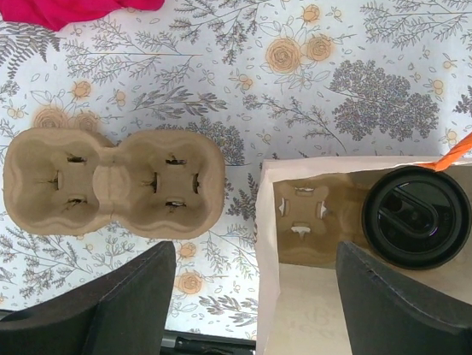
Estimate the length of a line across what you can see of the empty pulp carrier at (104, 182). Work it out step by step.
Actual size ≈ 21.6 cm
Edges: (3, 181), (223, 185)
Apparent size = √((223 − 3)² + (185 − 181)²) = 220 px
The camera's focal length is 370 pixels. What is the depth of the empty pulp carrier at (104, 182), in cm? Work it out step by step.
Distance from the camera = focal length × actual size / apparent size = 370 × 21.6 / 220 = 36.3 cm
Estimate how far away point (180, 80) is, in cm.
41.7
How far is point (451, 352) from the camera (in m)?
0.06
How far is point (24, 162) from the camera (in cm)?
36.3
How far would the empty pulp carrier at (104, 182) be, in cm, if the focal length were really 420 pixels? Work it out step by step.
Distance from the camera = focal length × actual size / apparent size = 420 × 21.6 / 220 = 41.2 cm
